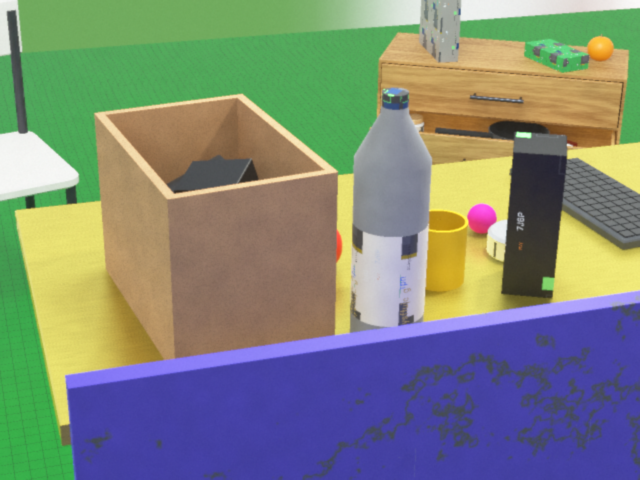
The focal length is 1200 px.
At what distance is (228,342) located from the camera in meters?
1.38

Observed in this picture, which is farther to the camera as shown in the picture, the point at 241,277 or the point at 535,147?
the point at 535,147

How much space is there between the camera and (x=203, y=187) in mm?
1382

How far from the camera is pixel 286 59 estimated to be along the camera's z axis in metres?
5.77

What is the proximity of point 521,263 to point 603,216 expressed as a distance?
26.9cm

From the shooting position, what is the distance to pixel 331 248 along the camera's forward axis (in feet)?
4.54

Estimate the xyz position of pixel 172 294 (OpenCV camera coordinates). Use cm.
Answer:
(-16.2, 6.0, 132.1)

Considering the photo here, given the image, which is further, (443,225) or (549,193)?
(443,225)

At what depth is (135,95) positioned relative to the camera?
5.25 meters

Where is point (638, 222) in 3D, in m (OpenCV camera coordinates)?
(0.458, -0.025, 1.728)

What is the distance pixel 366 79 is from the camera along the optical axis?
18.031ft

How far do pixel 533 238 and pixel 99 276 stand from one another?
569 millimetres

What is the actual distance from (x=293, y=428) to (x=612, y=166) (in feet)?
3.75

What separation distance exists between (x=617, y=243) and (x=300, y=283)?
0.54m

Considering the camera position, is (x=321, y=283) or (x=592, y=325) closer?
(x=592, y=325)

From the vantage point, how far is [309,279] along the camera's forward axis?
1.39 meters

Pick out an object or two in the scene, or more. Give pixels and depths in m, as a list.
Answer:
- ball (481, 218): 1.702 m
- box (534, 214): 1.504 m

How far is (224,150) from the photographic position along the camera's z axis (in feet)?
5.26
